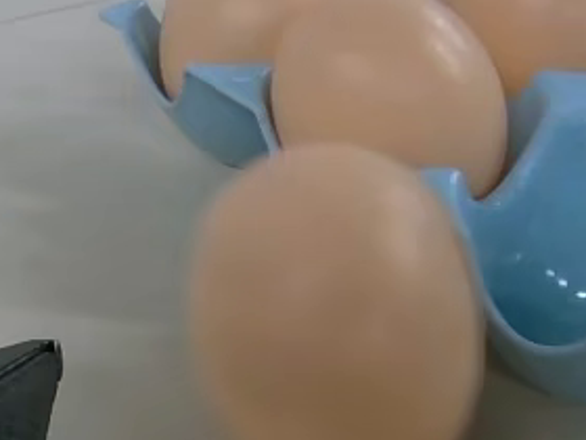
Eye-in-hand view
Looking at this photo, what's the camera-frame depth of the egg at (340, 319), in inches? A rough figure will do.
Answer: 4
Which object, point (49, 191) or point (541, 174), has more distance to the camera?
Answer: point (49, 191)
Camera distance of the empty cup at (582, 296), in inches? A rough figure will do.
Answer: 6
